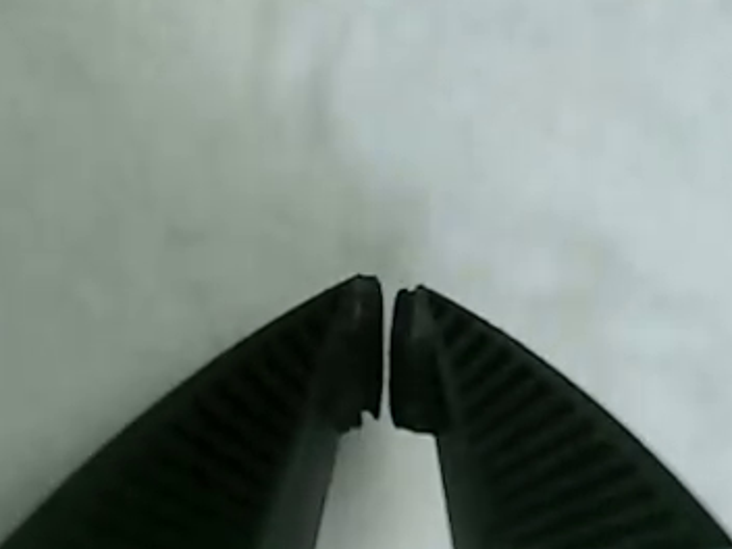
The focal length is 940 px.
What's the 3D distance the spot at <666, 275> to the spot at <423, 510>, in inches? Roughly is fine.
Just about 2 inches.

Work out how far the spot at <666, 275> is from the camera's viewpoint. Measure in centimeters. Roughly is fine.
The camera is 13 centimeters from the spot at <666, 275>.

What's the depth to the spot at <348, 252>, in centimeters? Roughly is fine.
Estimated at 13 centimeters.

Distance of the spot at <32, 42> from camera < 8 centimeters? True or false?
False.

